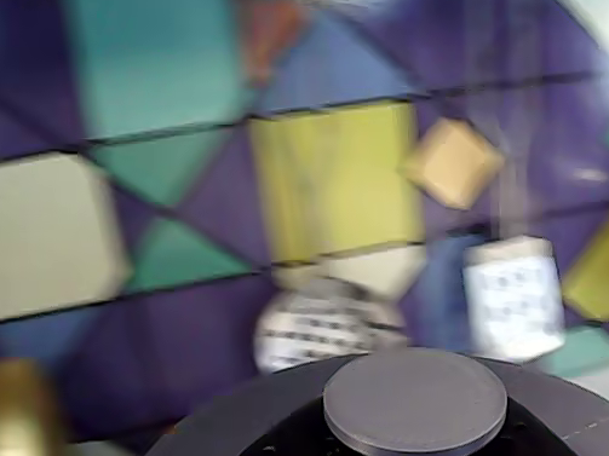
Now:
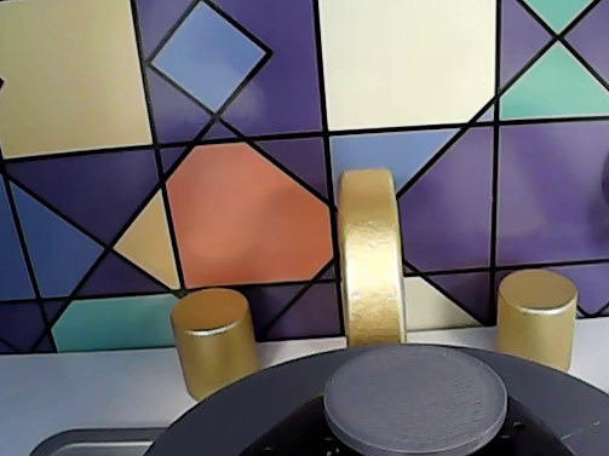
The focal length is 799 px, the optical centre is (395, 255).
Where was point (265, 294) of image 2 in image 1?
out of view
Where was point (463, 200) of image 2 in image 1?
[108, 361]
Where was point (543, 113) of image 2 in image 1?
[167, 273]
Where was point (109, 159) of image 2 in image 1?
out of view
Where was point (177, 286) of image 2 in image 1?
out of view
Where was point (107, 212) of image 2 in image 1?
out of view
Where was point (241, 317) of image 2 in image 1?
out of view
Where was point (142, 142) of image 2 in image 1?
out of view
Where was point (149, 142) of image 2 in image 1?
out of view
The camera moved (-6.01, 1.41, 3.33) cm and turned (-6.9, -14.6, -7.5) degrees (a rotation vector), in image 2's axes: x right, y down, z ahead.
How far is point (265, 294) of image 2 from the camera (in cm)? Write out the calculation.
Match in image 1: out of view, so can't triangulate
Estimated depth ~ 31.8 cm
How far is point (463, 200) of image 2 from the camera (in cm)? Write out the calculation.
Match in image 1: (108, 361)
Lens distortion: too large to triangulate
Estimated depth ~ 30.0 cm
